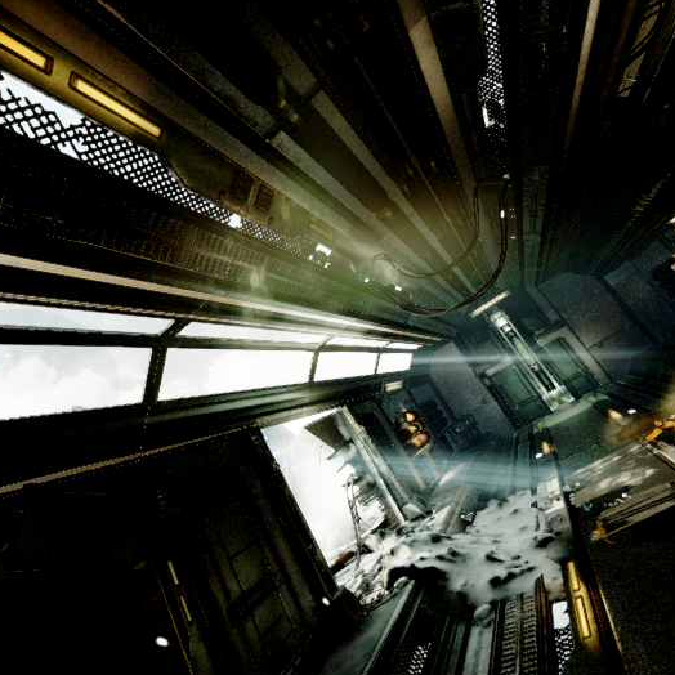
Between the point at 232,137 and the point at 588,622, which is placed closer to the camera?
the point at 232,137

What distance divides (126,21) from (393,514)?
9.18 meters

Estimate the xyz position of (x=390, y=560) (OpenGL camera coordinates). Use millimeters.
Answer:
(768, -3296, -6313)

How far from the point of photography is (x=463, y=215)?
25.0ft

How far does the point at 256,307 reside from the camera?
182 inches

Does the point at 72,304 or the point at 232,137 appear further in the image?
the point at 232,137

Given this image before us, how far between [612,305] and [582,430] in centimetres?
655

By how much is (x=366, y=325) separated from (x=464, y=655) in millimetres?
4940

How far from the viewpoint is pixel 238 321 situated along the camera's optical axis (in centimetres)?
470

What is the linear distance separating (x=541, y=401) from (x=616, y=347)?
3.03 m

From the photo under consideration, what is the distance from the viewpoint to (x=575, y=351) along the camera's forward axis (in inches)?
601

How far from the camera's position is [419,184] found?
5.80 meters

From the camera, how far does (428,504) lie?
8.79 m

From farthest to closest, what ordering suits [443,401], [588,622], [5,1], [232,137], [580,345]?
[443,401] → [580,345] → [588,622] → [232,137] → [5,1]

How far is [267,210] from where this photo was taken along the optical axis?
4.01 m

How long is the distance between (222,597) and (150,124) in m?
4.32

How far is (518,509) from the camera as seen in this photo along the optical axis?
7266 mm

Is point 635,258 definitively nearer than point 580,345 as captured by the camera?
Yes

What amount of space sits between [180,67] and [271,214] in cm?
154

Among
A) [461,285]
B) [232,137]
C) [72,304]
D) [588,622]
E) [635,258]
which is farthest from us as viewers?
[635,258]

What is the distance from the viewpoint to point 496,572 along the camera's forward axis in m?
5.22

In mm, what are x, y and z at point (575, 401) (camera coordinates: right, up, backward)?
(7942, -2102, -14528)

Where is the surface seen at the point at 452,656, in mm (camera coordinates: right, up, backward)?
(1149, -3216, -4392)
